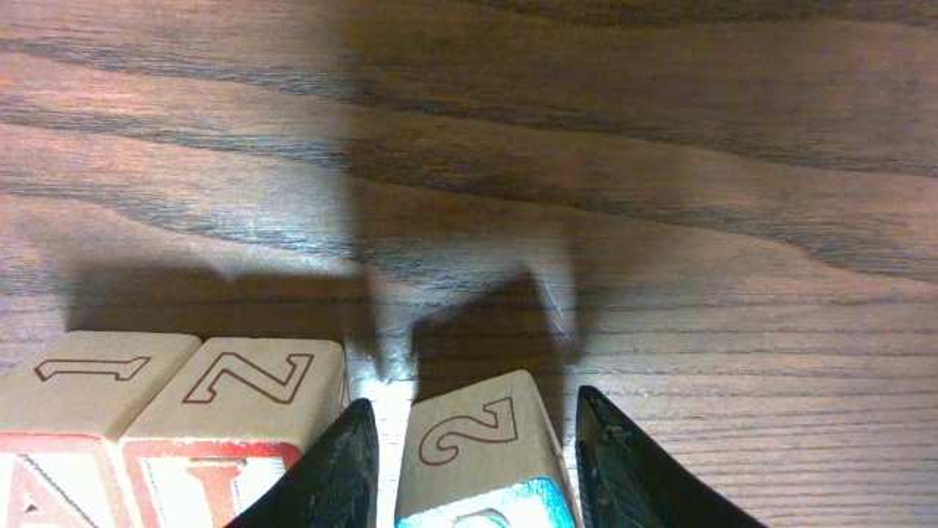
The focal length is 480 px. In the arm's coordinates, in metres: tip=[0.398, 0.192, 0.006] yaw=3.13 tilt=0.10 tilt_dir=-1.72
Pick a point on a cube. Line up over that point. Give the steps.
Cube: pixel (484, 468)
Where the gripper would land: (463, 436)
Offset right in the image ≈ 0.004 m
Offset up in the image ≈ 0.005 m, ignoring height (the point only appears below the landing spot because of the viewpoint)
Image right, in the arm's axes = (cos(yaw), sin(yaw)) = (cos(3.13), sin(3.13)) = (-1.000, 0.012)
Image up, in the arm's axes = (-sin(yaw), cos(yaw)) = (-0.012, -1.000)
Move = offset right * image right + offset up * image up = 0.004 * (-1.000, 0.012) + 0.005 * (-0.012, -1.000) = (-0.004, -0.005) m
Goal = tip + move = (0.398, 0.192) + (-0.004, -0.005) = (0.394, 0.187) m
Length of the move = sqrt((-0.004)^2 + (-0.005)^2) = 0.006 m
Already lined up (within 0.02 m)? 0.006 < 0.02, so yes
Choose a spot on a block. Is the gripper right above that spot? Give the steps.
Block: pixel (252, 398)
Where the gripper would land: (463, 436)
Offset right in the image ≈ -0.037 m
Offset up in the image ≈ 0.015 m
Image right, in the arm's axes = (cos(yaw), sin(yaw)) = (cos(3.13), sin(3.13)) = (-1.000, 0.012)
Image up, in the arm's axes = (-sin(yaw), cos(yaw)) = (-0.012, -1.000)
Move = offset right * image right + offset up * image up = -0.037 * (-1.000, 0.012) + 0.015 * (-0.012, -1.000) = (0.037, -0.015) m
Goal = tip + move = (0.398, 0.192) + (0.037, -0.015) = (0.435, 0.177) m
Length of the move = sqrt(0.037^2 + (-0.015)^2) = 0.040 m
Lined up (within 0.02 m)? 0.040 >= 0.02, so no
